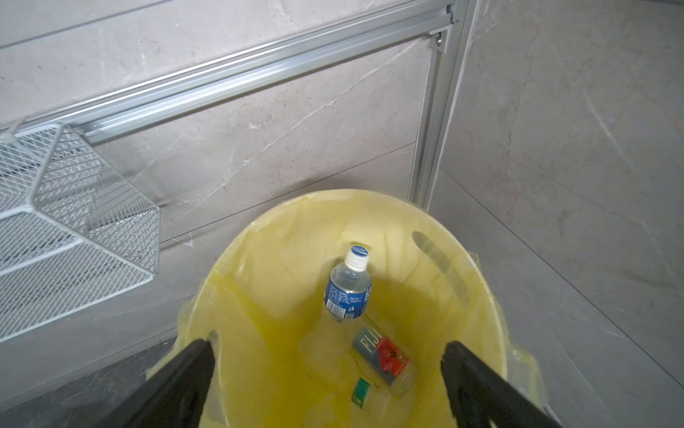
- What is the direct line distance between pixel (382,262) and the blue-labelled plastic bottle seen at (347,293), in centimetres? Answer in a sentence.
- The vector from pixel (382,262) to the blue-labelled plastic bottle seen at (347,293) has a length of 7.2 cm.
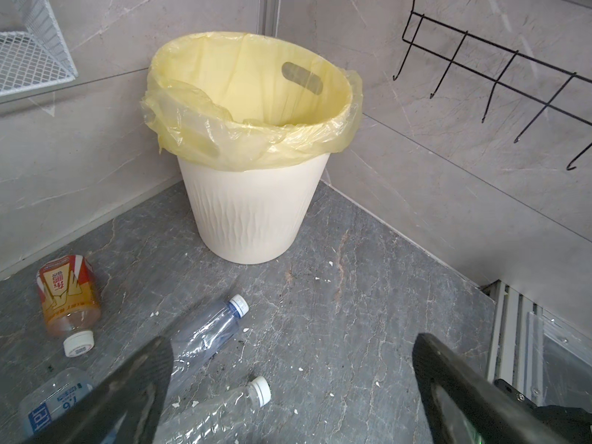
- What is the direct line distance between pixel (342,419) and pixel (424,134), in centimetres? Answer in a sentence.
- The vector from pixel (342,419) to pixel (424,134) has a length of 50.1 cm.
